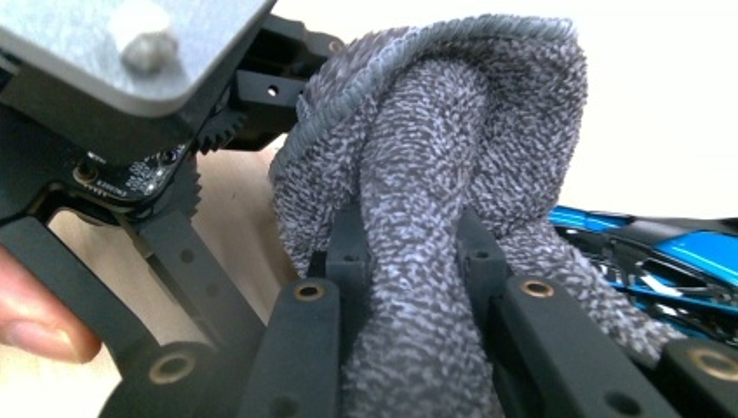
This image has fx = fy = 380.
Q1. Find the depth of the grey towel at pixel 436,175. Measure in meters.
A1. It's roughly 0.079 m from the lens.

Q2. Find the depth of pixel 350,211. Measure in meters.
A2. It's roughly 0.085 m from the lens.

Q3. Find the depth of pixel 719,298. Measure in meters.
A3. It's roughly 0.109 m from the lens.

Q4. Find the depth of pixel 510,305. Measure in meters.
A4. It's roughly 0.065 m from the lens.

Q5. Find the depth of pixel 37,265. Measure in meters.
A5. It's roughly 0.074 m from the lens.

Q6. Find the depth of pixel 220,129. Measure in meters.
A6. It's roughly 0.107 m from the lens.

